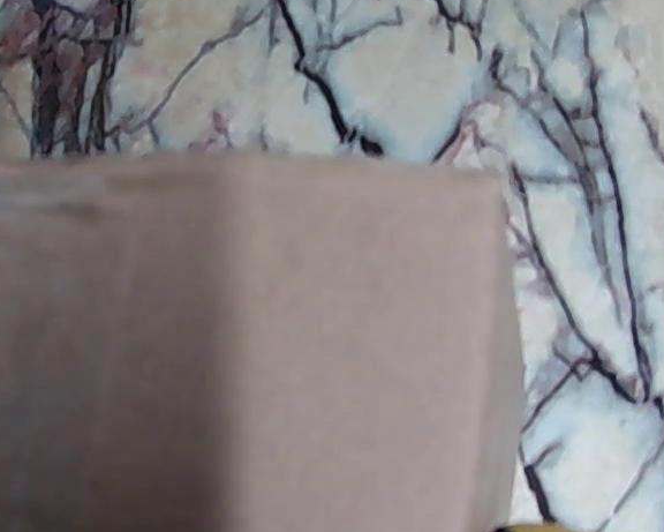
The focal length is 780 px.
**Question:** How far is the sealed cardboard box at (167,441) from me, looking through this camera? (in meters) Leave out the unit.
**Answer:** 0.085

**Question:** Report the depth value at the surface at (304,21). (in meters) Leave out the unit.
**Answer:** 0.296

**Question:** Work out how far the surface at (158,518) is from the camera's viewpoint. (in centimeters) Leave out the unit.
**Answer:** 8.3

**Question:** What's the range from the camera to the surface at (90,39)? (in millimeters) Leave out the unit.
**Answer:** 338

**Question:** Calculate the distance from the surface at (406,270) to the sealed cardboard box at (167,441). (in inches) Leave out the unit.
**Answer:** 1.3

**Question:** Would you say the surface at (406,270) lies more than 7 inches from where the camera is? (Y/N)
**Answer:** N

